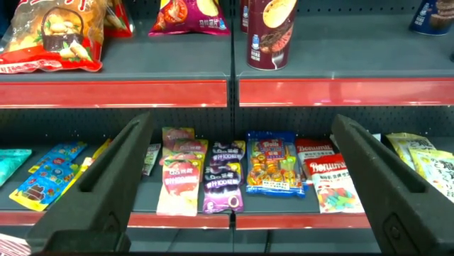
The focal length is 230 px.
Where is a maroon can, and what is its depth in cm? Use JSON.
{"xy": [272, 13], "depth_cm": 29.8}
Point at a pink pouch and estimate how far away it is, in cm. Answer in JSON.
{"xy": [186, 16], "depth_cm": 44.7}
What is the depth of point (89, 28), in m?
0.378
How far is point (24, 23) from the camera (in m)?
0.385
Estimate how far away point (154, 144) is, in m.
0.805
